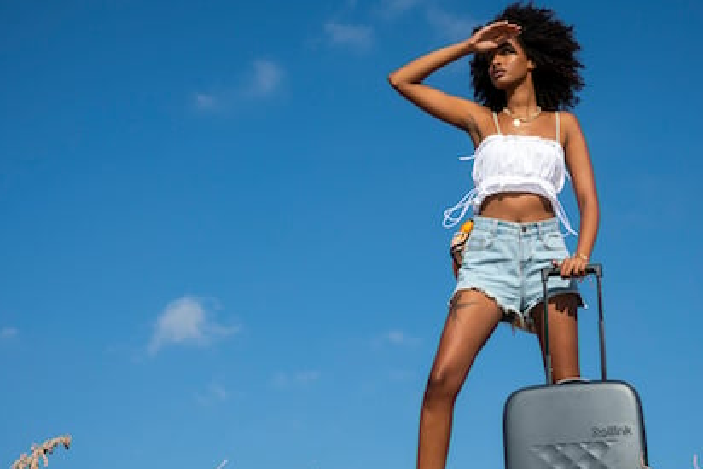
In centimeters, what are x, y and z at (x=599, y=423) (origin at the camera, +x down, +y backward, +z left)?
(90, -467, -119)

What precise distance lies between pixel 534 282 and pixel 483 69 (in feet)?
5.17

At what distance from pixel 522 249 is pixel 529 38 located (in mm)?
1551

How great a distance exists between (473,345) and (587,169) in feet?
4.32

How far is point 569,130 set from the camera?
5786 millimetres

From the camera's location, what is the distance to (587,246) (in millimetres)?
5368

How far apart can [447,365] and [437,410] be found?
24 centimetres

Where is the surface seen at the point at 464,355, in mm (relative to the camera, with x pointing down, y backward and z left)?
(635, -5163, -598)

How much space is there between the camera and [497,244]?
5.30 metres

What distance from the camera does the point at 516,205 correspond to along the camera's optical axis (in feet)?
17.8

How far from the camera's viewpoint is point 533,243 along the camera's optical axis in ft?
17.4

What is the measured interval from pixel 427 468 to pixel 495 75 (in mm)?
2329

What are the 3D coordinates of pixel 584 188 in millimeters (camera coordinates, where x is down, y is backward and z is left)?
(-266, -5660, -1344)

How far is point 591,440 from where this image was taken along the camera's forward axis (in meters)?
4.67

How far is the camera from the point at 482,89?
624 centimetres

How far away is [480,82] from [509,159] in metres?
0.93

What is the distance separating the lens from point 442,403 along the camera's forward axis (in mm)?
5171

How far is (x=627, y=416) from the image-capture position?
4639 millimetres
